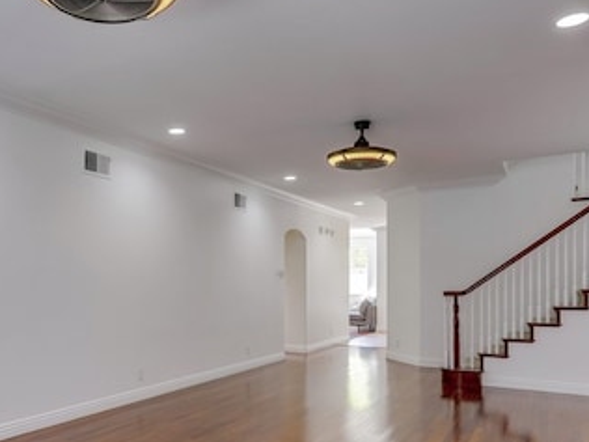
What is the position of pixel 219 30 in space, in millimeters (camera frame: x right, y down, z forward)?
(-463, -1098, 3366)

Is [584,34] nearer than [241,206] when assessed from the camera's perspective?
Yes

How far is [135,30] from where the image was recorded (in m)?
3.27

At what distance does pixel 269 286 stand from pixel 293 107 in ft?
13.5

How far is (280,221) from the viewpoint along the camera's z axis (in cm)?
892

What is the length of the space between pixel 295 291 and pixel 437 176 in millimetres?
3315

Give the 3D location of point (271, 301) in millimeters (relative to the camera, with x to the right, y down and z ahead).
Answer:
(-383, 1239, 8487)

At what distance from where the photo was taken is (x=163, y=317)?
5945 mm

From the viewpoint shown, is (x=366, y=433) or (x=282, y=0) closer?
(x=282, y=0)

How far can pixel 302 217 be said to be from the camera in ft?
32.2

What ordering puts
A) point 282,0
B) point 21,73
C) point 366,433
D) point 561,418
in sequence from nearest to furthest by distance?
point 282,0, point 21,73, point 366,433, point 561,418

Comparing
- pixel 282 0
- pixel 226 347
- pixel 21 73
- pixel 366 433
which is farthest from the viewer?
pixel 226 347

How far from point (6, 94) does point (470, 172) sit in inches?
227

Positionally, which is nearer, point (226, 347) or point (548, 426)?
point (548, 426)

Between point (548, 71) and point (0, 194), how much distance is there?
4.10m

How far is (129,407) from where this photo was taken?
17.0 ft

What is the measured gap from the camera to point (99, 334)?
16.4ft

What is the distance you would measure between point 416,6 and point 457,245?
5.64 meters

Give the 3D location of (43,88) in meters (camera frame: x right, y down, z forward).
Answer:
(-1.91, -1.01, 4.08)

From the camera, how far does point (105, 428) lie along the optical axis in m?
4.41

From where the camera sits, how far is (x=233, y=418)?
4978 mm

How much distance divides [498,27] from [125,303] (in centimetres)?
385

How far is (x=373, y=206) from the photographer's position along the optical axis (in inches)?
427
